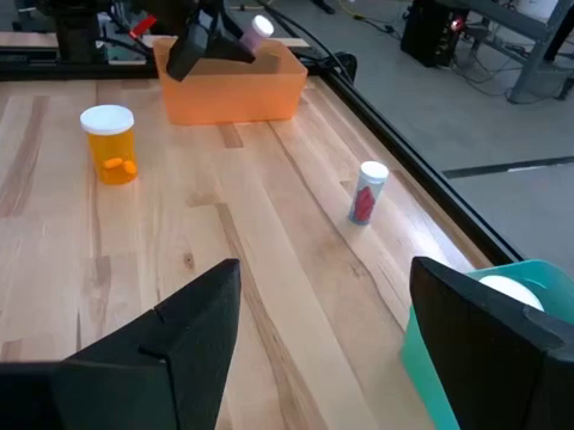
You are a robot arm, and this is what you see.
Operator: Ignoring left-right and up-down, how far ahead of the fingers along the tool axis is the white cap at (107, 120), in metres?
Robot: ~0.264 metres.
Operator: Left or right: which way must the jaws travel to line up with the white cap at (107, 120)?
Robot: Left.
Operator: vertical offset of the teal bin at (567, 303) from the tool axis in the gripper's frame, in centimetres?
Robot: Down 10.3 centimetres.
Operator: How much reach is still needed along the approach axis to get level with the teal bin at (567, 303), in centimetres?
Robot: ~13.9 centimetres.
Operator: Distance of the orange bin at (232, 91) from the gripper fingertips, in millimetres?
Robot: ~416 millimetres.
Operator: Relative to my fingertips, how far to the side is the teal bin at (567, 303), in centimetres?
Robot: Right 18.2 centimetres.
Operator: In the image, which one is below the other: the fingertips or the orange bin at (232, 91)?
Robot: The fingertips.
